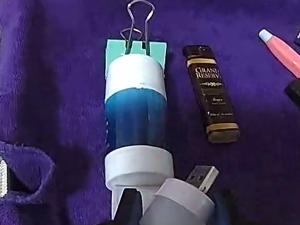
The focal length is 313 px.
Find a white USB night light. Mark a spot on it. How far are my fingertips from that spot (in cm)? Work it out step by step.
Where the fingertips would meet: pixel (176, 200), depth ~ 13.1 cm
White USB night light: pixel (178, 212), depth ~ 10.4 cm
Forward = object depth - fingertip depth = 10.4 - 13.1 = -2.7 cm
Right of the fingertips ~ 0.1 cm
Down from the fingertips ~ -0.3 cm
Distance = sqrt(forward**2 + right**2 + down**2) = sqrt((-2.7)**2 + 0.1**2 + (-0.3)**2) = 2.7 cm
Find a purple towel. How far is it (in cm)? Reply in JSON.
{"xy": [284, 161], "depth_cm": 20.3}
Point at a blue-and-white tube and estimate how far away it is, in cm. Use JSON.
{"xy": [136, 116], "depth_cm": 15.8}
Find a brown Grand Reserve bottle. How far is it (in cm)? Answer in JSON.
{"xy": [210, 94], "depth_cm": 20.7}
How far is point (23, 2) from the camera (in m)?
0.186
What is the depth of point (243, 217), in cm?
9.6
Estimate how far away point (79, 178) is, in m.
0.165
